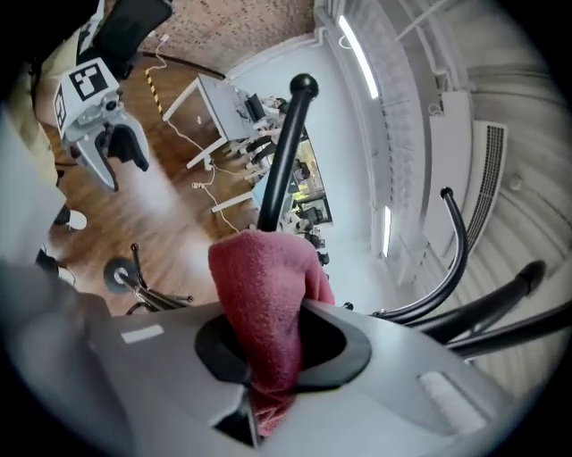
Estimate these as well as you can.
shallower of the spot at (219,112) and the spot at (241,145): spot at (219,112)
the spot at (301,201) depth estimate (m): 3.98
distant one of the spot at (392,261), the spot at (335,246): spot at (335,246)
